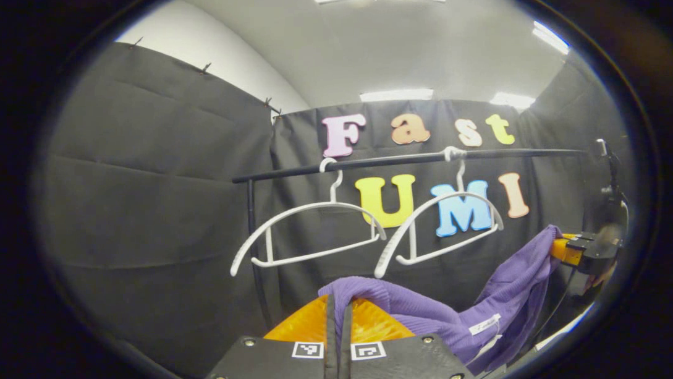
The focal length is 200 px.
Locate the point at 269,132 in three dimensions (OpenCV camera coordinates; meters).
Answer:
(-0.480, -0.469, 1.303)

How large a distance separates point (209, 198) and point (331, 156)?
2.444ft

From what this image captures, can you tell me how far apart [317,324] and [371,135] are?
1215 millimetres

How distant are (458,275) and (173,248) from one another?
1283mm

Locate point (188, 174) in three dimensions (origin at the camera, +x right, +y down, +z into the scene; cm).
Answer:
(-66.4, -8.2, 70.4)

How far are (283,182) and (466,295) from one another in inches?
50.50

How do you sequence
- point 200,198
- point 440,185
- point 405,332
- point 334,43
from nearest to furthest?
point 405,332
point 200,198
point 440,185
point 334,43

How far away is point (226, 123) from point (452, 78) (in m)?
2.79

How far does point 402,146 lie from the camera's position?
1113mm

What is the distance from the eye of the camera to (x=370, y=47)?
1.73 m

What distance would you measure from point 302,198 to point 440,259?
2.742ft

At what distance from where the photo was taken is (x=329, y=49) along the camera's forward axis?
5.946 ft

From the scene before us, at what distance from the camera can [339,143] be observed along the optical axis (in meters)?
1.20

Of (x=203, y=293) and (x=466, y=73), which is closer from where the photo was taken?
(x=203, y=293)

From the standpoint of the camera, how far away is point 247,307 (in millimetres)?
798

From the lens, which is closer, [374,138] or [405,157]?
[405,157]

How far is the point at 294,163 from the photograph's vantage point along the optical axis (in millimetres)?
1196

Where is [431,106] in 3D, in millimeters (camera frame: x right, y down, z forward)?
(656, -652, 1137)

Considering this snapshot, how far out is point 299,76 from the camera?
235.1 centimetres

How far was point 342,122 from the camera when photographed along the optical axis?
124.3cm

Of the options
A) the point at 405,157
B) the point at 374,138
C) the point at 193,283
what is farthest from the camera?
the point at 374,138

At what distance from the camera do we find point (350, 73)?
2300 mm

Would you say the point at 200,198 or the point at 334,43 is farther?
the point at 334,43
